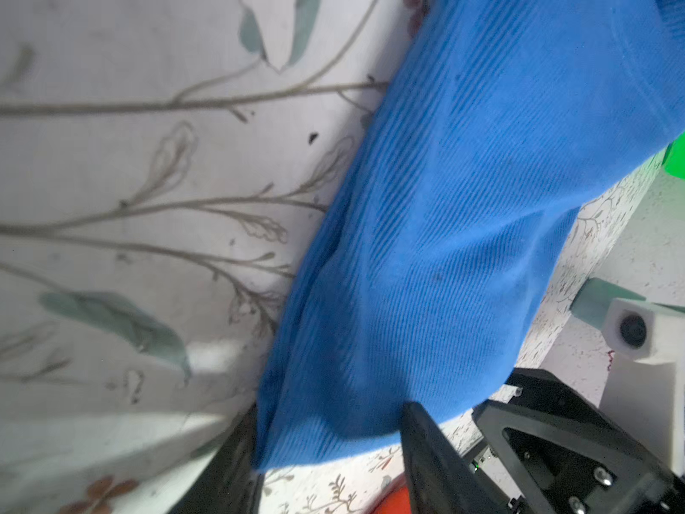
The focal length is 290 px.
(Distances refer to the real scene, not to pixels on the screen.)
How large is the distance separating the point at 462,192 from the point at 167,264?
3.10 inches

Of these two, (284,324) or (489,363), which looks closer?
(284,324)

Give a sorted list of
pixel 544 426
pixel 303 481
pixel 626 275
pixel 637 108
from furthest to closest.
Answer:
1. pixel 626 275
2. pixel 544 426
3. pixel 303 481
4. pixel 637 108

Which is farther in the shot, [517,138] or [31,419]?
[517,138]

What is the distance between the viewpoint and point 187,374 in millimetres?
73

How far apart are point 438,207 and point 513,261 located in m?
0.05

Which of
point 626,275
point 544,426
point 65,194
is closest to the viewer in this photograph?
point 65,194

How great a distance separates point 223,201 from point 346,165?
3.3 centimetres

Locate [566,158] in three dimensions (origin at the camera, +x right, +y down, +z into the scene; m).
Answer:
(0.075, -0.031, 0.097)

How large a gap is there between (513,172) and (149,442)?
0.12 metres

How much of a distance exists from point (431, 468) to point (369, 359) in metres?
0.03

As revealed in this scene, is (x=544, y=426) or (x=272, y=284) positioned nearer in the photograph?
(x=272, y=284)

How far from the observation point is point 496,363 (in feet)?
0.42

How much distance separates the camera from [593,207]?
0.887ft

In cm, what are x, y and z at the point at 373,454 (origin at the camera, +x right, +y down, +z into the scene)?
(1.9, 11.1, 17.4)

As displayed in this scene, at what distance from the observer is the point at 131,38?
1.73 inches

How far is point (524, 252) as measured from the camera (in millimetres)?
116

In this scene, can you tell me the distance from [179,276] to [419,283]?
6.8cm

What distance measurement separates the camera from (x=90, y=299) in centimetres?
5.4

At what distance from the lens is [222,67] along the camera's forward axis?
0.05 m

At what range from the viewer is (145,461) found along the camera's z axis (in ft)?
0.25

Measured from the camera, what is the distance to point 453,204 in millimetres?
86

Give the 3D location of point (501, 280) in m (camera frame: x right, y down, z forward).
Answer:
(0.061, 0.008, 0.112)
